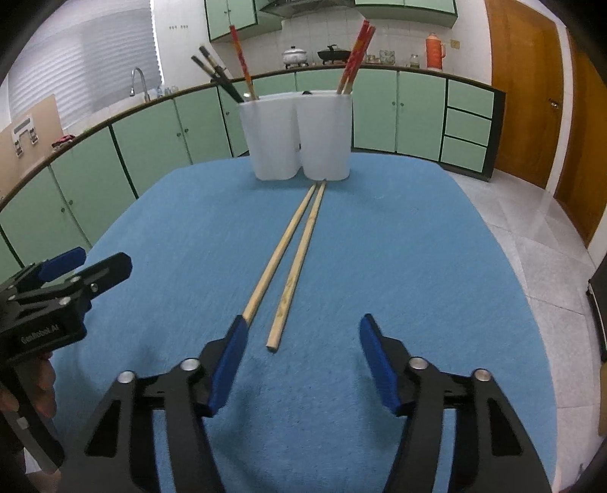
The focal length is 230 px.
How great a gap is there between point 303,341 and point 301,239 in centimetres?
10.1

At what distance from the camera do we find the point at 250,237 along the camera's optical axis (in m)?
0.233

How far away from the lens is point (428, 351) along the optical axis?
12.8 centimetres

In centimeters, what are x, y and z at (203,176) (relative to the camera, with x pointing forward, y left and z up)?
(38.8, 18.6, 15.3)

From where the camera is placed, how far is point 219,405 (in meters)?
0.064

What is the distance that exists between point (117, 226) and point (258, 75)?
2.068 m

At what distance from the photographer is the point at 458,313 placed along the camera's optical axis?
0.470 feet

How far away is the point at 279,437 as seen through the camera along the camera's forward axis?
10.1 cm

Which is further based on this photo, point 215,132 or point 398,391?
point 215,132

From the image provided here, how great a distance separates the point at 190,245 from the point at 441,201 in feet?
1.007

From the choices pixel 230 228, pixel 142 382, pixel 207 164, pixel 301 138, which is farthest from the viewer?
pixel 207 164

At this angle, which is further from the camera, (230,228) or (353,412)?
(230,228)

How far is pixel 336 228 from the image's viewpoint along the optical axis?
0.229 m

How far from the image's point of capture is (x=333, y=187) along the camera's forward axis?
29.4 cm

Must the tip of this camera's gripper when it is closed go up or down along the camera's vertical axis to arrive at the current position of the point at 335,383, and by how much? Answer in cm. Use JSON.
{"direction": "down", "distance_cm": 3.7}

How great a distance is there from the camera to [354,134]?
1699 mm

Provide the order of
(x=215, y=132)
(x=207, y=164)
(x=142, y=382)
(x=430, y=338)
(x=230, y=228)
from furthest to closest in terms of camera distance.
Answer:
1. (x=215, y=132)
2. (x=207, y=164)
3. (x=230, y=228)
4. (x=430, y=338)
5. (x=142, y=382)

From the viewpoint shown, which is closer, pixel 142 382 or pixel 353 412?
pixel 142 382

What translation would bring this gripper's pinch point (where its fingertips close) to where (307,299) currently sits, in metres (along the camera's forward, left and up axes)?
(0.041, -0.001, 0.006)

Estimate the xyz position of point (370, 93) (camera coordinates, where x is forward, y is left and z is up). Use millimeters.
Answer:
(1385, -505, 1248)

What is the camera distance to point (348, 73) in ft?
0.629

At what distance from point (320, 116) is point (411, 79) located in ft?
5.318

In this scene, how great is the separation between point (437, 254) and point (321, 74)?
6.266 feet

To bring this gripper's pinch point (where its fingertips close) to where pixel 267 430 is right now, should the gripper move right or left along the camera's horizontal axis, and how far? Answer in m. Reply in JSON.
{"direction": "left", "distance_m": 0.022}

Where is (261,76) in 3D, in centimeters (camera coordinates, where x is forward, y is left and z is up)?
(160.5, 37.5, 163.3)

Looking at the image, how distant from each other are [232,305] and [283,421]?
0.312 feet

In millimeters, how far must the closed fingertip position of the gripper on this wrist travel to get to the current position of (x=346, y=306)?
45
